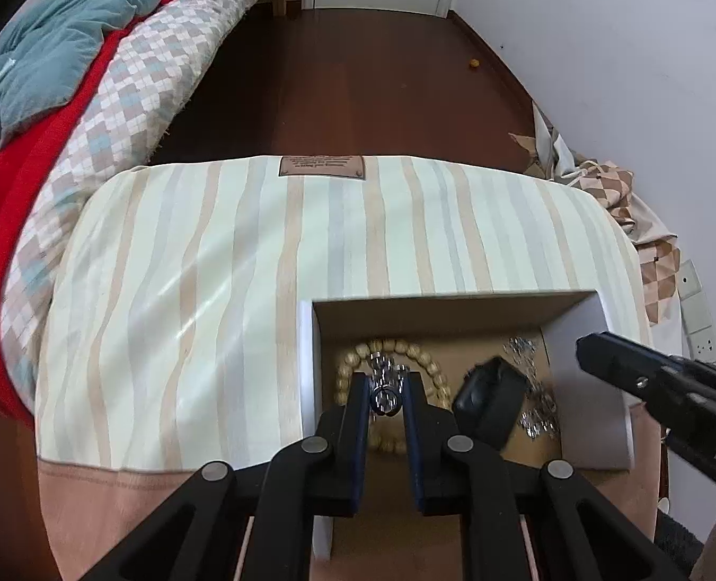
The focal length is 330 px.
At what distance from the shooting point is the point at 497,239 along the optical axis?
0.255 m

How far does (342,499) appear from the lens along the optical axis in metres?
0.065

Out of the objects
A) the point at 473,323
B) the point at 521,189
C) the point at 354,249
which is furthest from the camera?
the point at 521,189

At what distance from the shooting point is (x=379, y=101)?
1023mm

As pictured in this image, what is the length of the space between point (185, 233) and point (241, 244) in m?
0.054

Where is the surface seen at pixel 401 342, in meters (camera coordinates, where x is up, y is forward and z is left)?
(-0.034, 0.206, -0.028)

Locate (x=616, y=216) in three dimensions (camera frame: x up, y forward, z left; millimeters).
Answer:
(162, 519, -546)

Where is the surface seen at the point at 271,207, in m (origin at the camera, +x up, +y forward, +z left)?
(0.065, 0.245, 0.069)

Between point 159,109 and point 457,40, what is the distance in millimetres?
1748

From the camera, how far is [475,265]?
244 mm

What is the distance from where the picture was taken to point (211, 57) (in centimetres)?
44.2

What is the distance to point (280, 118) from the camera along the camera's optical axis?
0.948 meters

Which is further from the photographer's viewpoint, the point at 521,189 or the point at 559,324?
the point at 521,189

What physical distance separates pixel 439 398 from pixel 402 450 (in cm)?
4.2

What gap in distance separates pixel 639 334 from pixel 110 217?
0.522 meters

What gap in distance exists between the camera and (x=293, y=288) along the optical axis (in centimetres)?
22.0

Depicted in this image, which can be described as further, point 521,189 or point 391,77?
point 391,77

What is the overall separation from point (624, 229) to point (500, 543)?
0.750 metres

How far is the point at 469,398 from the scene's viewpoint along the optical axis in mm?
187

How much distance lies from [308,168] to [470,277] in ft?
0.534

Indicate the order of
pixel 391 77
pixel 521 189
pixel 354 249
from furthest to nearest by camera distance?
pixel 391 77 → pixel 521 189 → pixel 354 249

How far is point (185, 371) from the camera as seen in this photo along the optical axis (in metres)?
0.187

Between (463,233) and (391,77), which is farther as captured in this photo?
(391,77)
